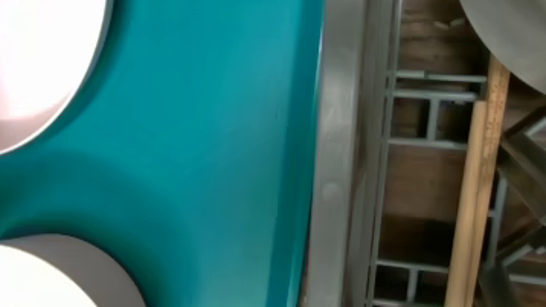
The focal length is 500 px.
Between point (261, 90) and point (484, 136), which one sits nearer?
point (484, 136)

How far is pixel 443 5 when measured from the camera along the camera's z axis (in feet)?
0.656

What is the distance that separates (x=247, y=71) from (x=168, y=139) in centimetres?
5.2

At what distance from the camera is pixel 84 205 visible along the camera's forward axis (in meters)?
0.259

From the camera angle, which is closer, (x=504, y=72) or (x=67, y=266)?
(x=504, y=72)

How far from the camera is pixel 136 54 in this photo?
235mm

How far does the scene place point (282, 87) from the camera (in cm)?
22.1

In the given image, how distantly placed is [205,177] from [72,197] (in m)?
0.077

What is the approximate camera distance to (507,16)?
13.2cm

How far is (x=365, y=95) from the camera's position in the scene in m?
0.124

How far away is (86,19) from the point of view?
23.6cm

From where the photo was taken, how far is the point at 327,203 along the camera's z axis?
0.122 m

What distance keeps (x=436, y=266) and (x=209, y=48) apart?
13.7cm

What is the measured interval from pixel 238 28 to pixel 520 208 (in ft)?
0.464

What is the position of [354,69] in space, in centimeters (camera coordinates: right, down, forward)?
(1.9, -1.9, 11.5)

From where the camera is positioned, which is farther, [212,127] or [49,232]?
[49,232]

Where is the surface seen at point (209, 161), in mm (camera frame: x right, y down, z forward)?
(-30, 4, 237)

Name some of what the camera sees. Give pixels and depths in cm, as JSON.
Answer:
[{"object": "thin wooden chopstick", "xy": [461, 275], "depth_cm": 18.0}]
